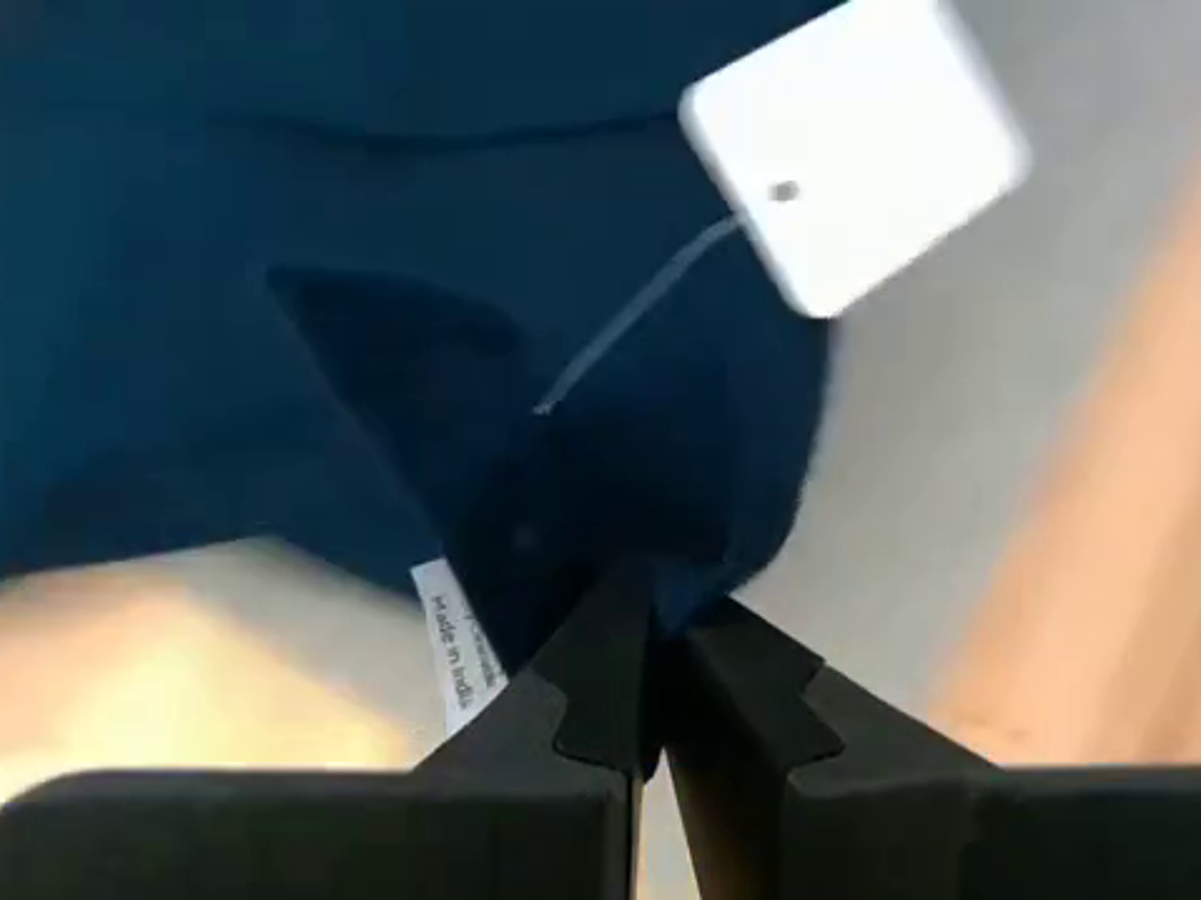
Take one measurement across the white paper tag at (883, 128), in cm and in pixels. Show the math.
Actual size ≈ 9.5 cm
Edge pixels: (739, 216), (983, 68)
Apparent size = √((983 - 739)² + (216 - 68)²) = 285 px
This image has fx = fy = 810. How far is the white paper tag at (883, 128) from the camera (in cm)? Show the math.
Distance = focal length × actual size / apparent size = 810 × 9.5 / 285 = 27.0 cm
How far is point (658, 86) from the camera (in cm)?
27.4
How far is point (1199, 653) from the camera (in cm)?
22.6
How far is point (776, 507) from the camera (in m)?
0.251
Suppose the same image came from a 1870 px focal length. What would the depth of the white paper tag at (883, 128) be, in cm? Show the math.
Distance = focal length × actual size / apparent size = 1870 × 9.5 / 285 = 62.3 cm
